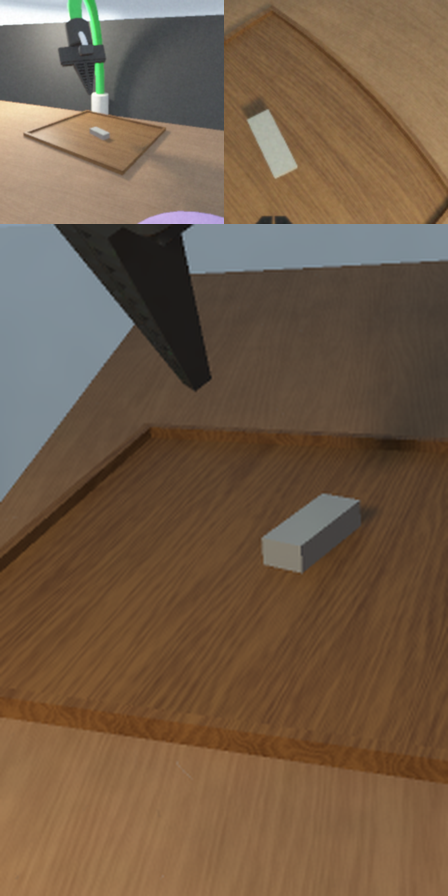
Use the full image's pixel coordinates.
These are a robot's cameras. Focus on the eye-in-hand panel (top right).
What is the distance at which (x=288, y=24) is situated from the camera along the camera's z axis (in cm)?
26.2

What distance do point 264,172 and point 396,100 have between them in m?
0.160

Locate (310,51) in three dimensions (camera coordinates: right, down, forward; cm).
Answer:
(-2.6, -6.9, 25.3)

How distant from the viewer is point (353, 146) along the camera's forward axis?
22.0cm

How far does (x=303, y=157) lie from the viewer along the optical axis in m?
0.207

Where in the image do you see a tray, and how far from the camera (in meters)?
[331, 137], 0.219 meters

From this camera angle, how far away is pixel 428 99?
10.27 inches

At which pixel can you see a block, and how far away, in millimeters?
[272,144], 192 millimeters

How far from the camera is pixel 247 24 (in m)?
0.249

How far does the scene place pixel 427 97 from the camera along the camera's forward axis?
0.261 metres

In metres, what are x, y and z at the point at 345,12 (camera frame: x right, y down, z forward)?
(0.020, -0.133, 0.291)

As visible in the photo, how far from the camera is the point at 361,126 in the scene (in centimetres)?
22.9

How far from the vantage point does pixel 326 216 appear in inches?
7.50
